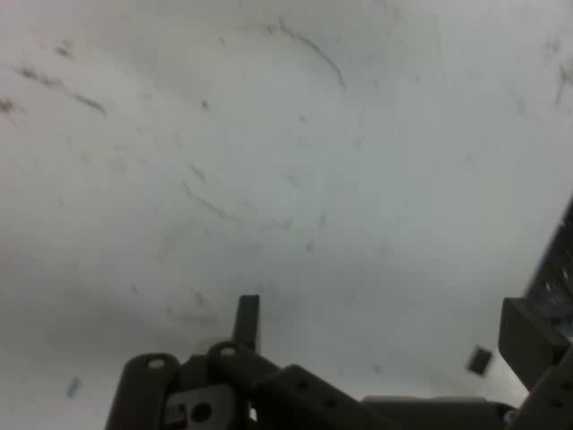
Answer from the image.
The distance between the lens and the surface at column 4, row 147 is 26.4 centimeters.
